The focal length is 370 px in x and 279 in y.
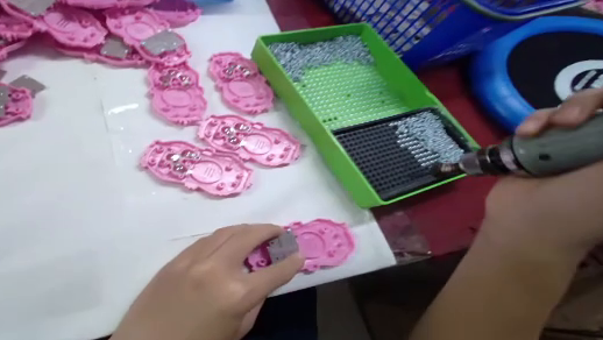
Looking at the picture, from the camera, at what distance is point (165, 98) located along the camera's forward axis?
1.055ft

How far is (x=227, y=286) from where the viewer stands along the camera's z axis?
0.717 ft

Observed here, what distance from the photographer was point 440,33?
39.6 centimetres

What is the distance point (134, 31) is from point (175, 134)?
0.488 feet

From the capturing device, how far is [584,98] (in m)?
0.212

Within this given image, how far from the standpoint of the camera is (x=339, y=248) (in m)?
0.328

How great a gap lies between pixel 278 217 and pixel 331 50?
256 mm

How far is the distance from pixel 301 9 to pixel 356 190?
316 millimetres

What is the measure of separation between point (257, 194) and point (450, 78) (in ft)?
1.129

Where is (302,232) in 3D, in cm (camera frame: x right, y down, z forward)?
(-0.1, 7.0, 32.0)

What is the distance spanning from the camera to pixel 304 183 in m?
0.344

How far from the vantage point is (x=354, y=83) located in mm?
418

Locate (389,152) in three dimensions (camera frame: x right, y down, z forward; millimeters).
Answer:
(80, -22, 374)

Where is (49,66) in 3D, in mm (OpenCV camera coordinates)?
(-227, -125, 293)

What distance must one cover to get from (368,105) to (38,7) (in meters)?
0.335

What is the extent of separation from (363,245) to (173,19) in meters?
0.352

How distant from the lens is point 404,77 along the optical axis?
0.422m

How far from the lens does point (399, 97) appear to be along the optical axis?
430 mm
